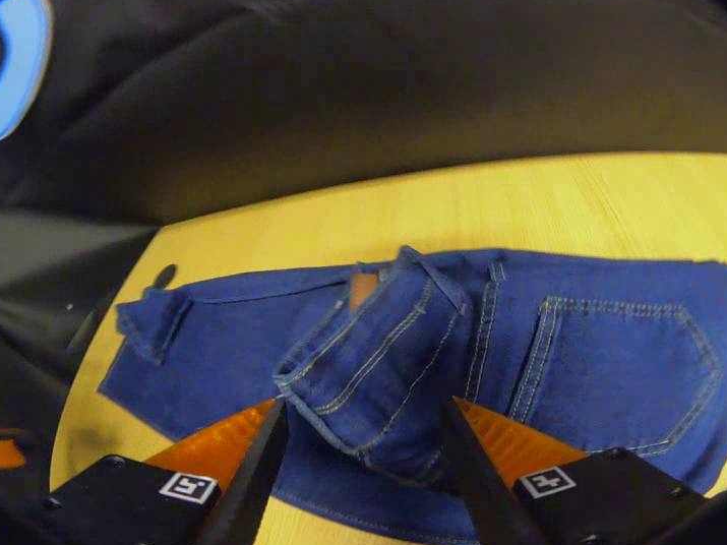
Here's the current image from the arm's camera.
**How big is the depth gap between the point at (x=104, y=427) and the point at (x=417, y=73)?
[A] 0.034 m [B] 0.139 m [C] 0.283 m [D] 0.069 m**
[D] 0.069 m

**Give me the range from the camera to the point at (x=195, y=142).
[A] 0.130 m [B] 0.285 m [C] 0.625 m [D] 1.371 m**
[B] 0.285 m

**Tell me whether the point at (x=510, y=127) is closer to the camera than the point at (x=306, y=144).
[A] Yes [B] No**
[A] Yes

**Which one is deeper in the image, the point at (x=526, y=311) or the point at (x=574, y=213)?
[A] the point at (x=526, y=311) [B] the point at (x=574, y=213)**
[B] the point at (x=574, y=213)

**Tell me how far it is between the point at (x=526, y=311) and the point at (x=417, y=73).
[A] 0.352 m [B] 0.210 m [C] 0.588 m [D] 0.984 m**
[B] 0.210 m

